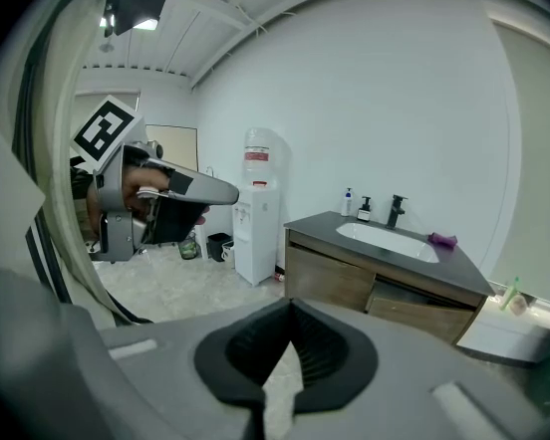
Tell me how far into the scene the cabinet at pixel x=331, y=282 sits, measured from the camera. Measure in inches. 20.9 inches
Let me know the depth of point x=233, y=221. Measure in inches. 52.1 inches
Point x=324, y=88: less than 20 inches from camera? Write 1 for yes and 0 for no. 0
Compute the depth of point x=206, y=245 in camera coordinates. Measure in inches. 65.7 inches
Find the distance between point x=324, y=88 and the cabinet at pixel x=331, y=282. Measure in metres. 1.197 metres
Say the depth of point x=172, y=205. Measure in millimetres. 164 millimetres
